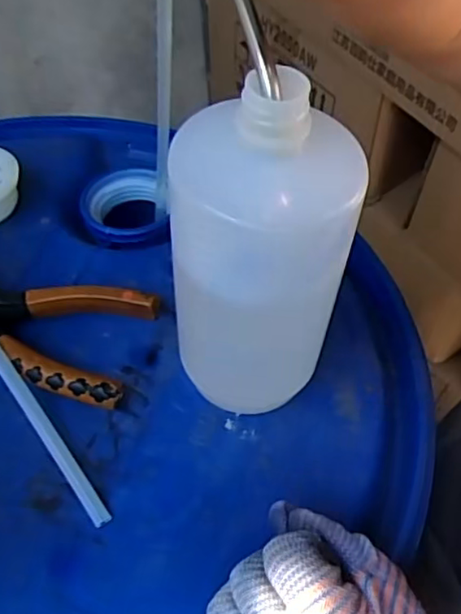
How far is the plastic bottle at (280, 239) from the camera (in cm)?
30.6
